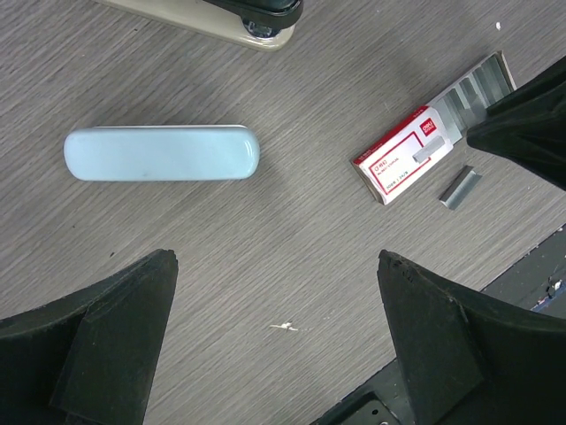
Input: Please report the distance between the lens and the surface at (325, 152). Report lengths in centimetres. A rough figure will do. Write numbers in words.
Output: Twenty-five centimetres.
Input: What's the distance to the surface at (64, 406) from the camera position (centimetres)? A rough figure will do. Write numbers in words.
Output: Seven centimetres.
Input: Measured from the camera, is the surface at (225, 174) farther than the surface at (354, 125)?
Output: No.
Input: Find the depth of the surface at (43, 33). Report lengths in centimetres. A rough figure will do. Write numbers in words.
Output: Twenty centimetres.
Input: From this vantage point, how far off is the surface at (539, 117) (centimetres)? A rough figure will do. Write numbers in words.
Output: Seventeen centimetres.
